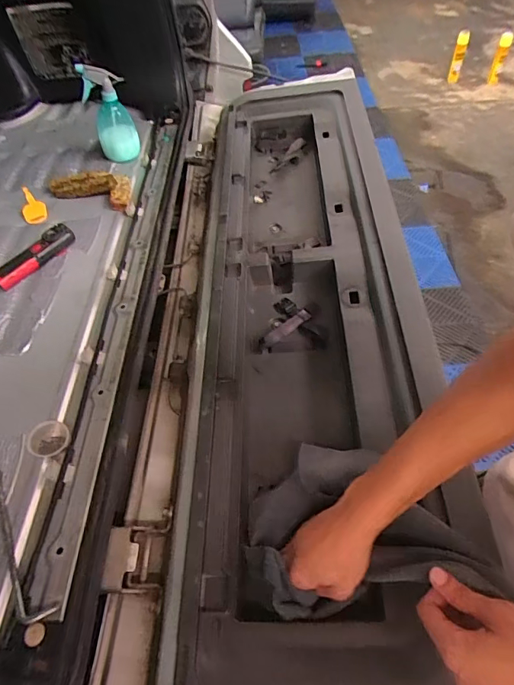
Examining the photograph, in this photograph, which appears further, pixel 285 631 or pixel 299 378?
pixel 299 378

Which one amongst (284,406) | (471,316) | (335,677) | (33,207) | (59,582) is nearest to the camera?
(335,677)

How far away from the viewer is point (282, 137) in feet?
3.560

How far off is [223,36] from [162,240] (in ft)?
2.000

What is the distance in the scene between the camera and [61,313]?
73.6cm

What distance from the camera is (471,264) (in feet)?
6.413

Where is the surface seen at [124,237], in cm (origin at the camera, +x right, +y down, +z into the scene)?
(-25.4, -20.1, 85.0)

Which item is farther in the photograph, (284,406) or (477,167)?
(477,167)

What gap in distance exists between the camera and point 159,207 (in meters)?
0.913

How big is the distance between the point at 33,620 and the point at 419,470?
0.425 m

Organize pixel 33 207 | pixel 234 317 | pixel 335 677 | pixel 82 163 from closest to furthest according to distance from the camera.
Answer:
1. pixel 335 677
2. pixel 234 317
3. pixel 33 207
4. pixel 82 163

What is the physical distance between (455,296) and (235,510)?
1.618m

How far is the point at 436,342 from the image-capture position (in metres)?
1.687

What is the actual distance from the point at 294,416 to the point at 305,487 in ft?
0.444

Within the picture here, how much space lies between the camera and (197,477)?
548 mm

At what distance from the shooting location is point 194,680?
0.426m

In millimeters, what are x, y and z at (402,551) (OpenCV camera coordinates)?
(143, 206, 437)

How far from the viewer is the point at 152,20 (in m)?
0.953

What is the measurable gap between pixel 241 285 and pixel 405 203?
1.718m

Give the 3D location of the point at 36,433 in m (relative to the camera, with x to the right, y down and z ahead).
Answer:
(-0.291, 0.120, 0.585)

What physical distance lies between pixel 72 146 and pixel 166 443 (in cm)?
76.7

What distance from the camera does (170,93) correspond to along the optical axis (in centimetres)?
109.8

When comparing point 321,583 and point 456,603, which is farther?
point 321,583
